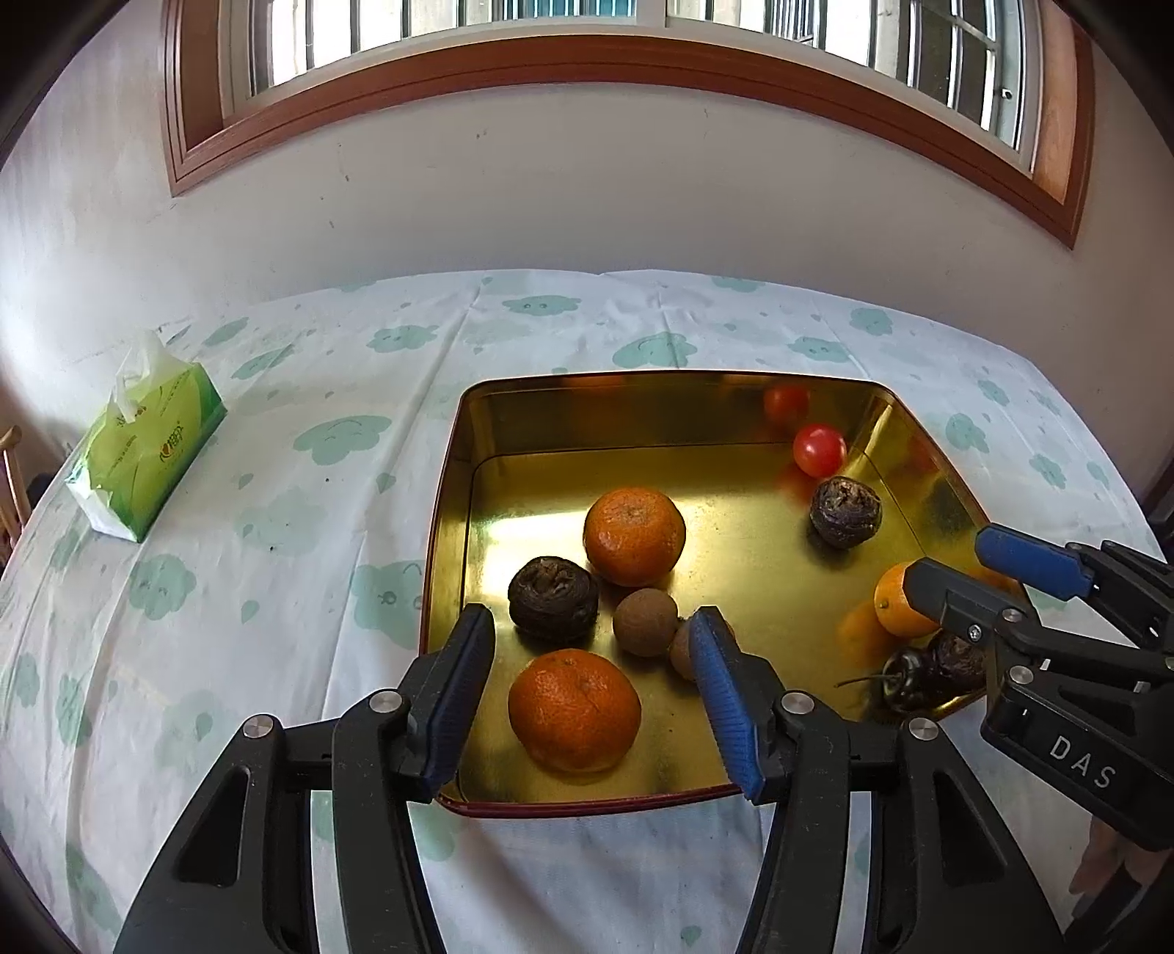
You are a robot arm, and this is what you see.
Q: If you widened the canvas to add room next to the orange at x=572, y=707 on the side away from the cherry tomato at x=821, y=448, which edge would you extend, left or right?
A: Left
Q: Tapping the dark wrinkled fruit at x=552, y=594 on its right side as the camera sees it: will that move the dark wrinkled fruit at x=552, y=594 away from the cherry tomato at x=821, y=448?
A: Yes
